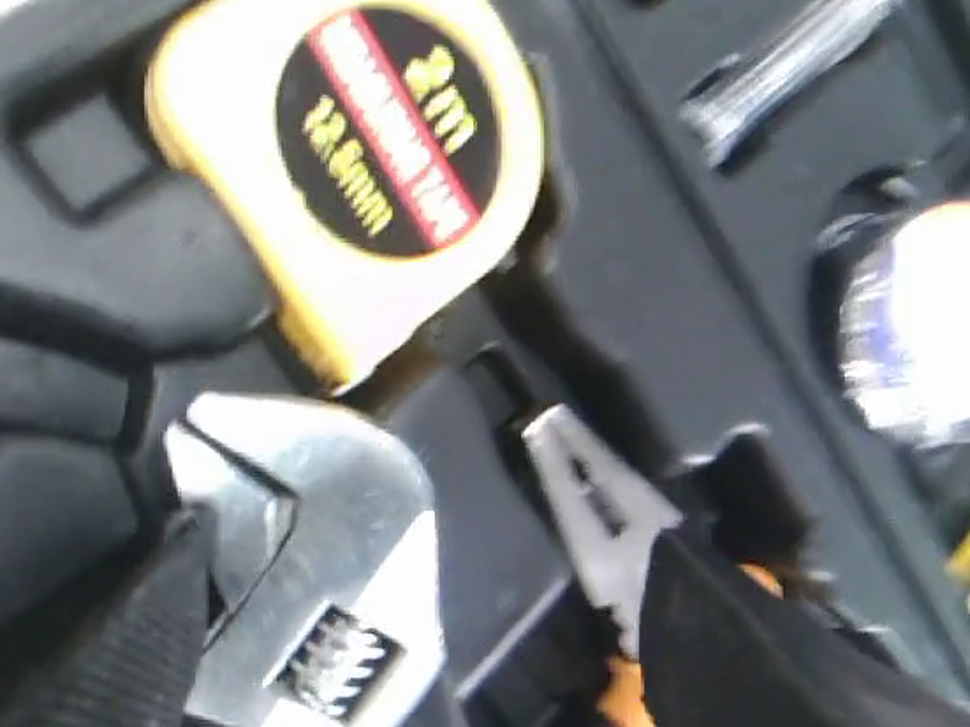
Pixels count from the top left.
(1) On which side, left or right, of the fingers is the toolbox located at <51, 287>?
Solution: left
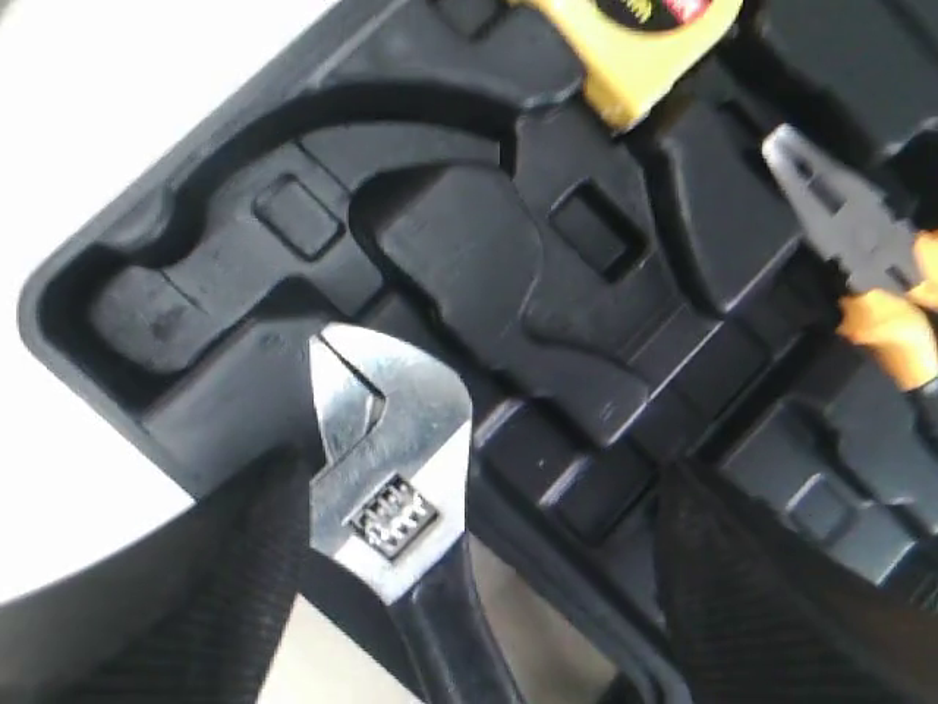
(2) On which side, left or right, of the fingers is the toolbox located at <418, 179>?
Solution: left
